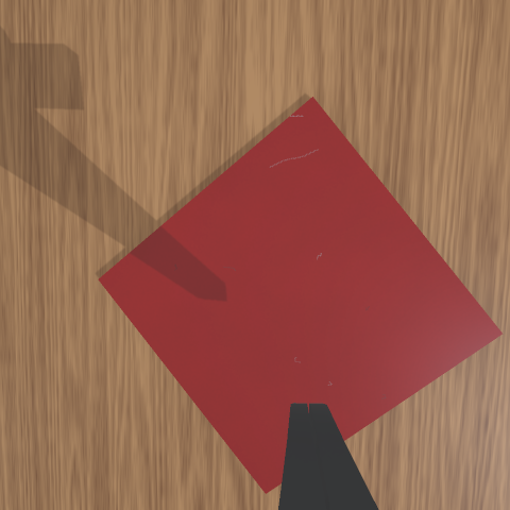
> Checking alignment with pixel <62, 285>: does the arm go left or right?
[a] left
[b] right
a
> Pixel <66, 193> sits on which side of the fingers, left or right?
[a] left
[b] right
a
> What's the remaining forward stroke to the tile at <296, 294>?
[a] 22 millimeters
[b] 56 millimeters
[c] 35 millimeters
c
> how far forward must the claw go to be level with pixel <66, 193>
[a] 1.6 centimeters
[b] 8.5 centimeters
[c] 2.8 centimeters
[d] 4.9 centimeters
d
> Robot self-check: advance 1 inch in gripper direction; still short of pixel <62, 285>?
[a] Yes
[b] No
a
